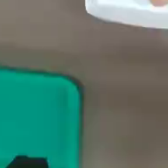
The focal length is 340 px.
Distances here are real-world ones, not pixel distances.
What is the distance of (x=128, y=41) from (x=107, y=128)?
18.5cm

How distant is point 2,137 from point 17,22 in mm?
246

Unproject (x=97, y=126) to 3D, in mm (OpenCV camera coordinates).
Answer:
(29, 82, 674)

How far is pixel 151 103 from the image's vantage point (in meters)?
0.628

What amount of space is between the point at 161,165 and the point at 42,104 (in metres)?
0.265

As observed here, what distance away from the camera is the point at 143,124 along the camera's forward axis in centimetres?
65.1

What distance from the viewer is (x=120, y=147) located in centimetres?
68.4

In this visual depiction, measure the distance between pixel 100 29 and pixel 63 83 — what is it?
121 mm

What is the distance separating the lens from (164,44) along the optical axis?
1.889 feet

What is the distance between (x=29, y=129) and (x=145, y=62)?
273 mm

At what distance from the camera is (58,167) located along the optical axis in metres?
0.732

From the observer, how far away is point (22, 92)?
67.3 cm

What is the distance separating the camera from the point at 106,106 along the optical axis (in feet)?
2.138

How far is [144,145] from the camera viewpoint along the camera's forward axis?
0.670 metres

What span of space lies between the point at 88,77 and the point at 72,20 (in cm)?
11.0

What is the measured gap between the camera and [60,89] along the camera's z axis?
2.124ft

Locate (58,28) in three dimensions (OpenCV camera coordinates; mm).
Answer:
(-44, -98, 607)

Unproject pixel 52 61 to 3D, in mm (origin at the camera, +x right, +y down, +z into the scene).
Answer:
(-54, -42, 637)
